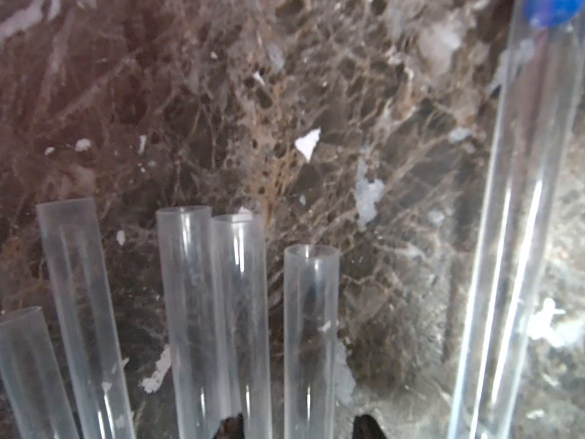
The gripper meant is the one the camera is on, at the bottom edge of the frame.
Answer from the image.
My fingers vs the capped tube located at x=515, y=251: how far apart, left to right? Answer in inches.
2.3 in to the right
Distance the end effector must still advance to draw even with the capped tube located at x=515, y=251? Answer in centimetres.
2.1 cm
